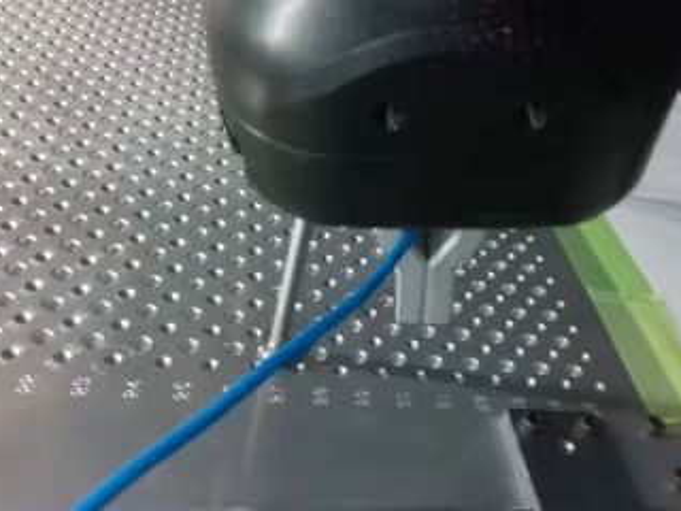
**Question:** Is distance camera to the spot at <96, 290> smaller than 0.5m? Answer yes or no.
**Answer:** yes

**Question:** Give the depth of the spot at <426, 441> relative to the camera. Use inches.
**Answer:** It's about 11.2in away.

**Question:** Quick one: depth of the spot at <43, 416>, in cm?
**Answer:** The spot at <43, 416> sits about 25.7cm away.

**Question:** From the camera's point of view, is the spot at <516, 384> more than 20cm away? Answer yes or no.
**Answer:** yes

